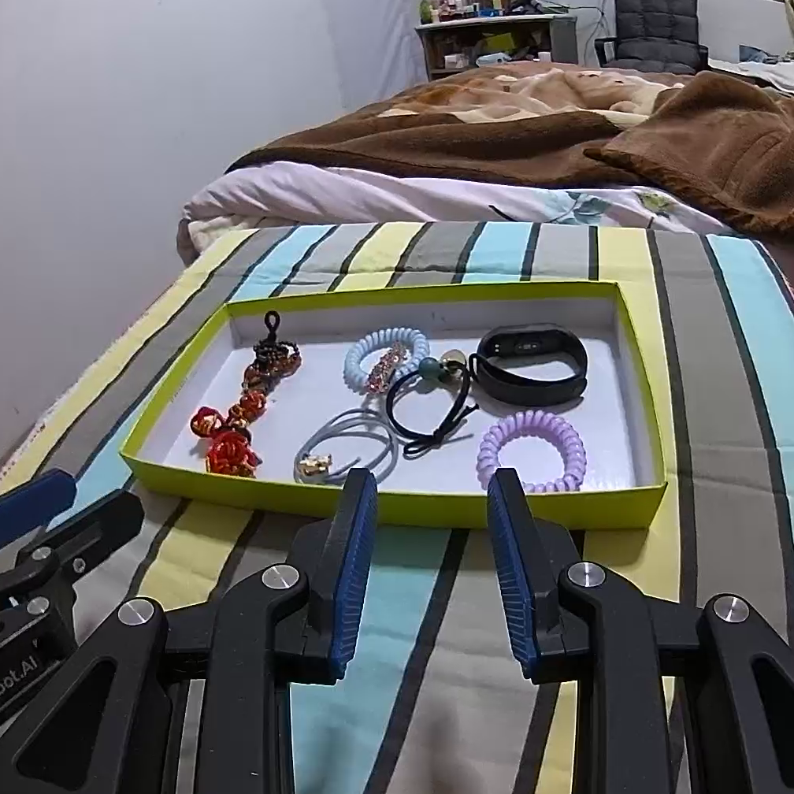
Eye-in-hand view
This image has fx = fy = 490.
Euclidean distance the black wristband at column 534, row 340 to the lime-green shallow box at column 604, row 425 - 67 mm
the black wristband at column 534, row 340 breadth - 68 mm
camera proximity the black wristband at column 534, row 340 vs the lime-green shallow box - the lime-green shallow box
